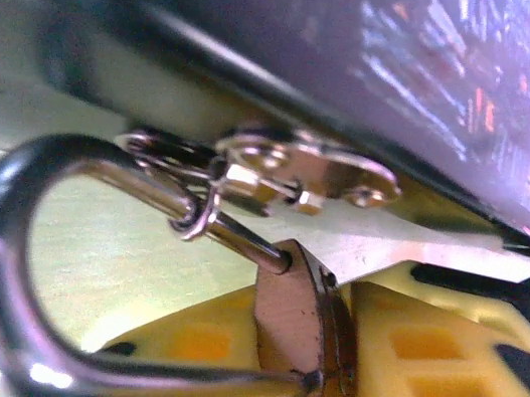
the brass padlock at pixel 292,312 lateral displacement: left 0.3 cm
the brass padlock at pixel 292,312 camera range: 7.4 cm
